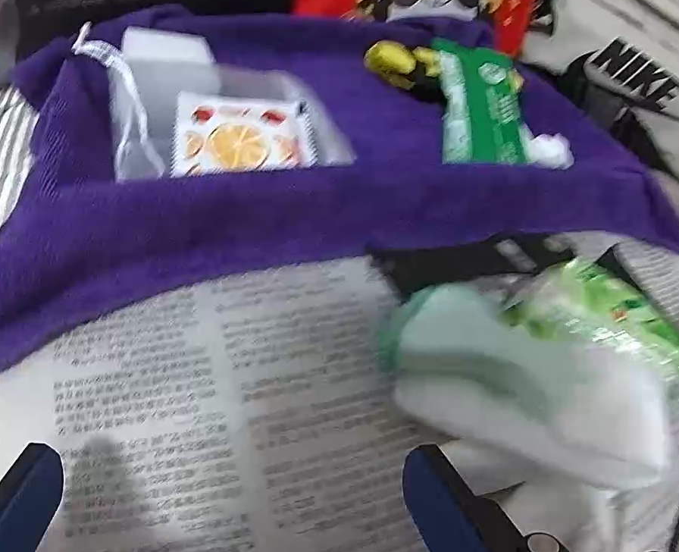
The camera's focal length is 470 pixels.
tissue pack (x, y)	<599, 319>
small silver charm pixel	Not in view.
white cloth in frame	Yes.
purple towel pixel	<242, 221>
